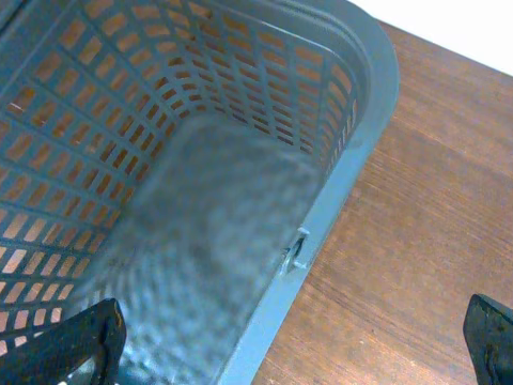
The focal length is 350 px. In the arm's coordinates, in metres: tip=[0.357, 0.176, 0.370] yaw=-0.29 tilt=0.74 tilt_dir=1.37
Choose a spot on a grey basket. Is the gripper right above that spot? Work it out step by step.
Grey basket: at (171, 122)
Where the gripper would land: (318, 297)
Gap right in the picture: about -0.202 m
Gap up in the picture: about 0.232 m
Picture right, in the arm's axes = (cos(yaw), sin(yaw)) = (cos(-0.29), sin(-0.29)) = (0.958, -0.286)
Picture up, in the arm's axes = (-sin(yaw), cos(yaw)) = (0.286, 0.958)
Move = gap right * picture right + gap up * picture up = -0.202 * (0.958, -0.286) + 0.232 * (0.286, 0.958) = (-0.127, 0.280) m
New position = tip + move = (0.357, 0.176) + (-0.127, 0.280) = (0.230, 0.456) m
Distance to move = sqrt((-0.127)^2 + 0.280^2) = 0.307 m
Lined up (within 0.02 m)? 0.307 >= 0.02, so no
